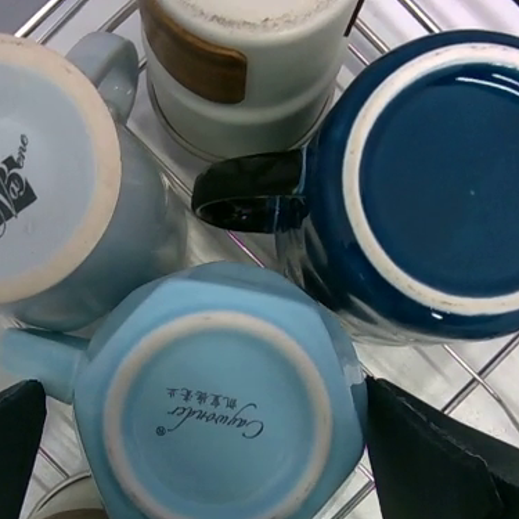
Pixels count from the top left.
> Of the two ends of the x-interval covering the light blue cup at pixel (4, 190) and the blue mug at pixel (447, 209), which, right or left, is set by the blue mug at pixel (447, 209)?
right
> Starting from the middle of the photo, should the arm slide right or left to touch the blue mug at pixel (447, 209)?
right
